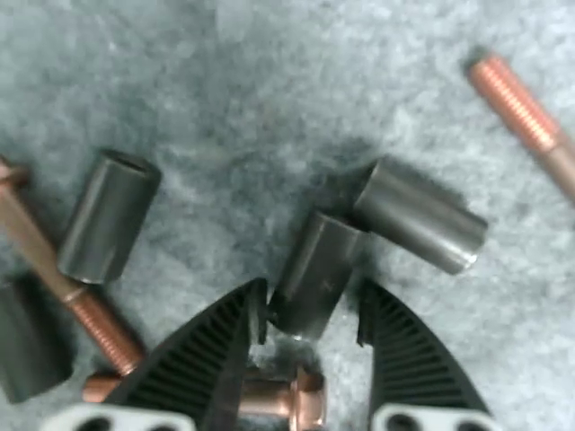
The distance of the grey carpet @ (225, 108) from the dark metal sleeve @ (316, 264) is about five centimetres.
As the crow flies, the spot at (387, 42) to the loose copper bolts @ (94, 324) is eleven centimetres.
The loose copper bolts @ (94, 324) lies at roughly twelve centimetres from the camera.
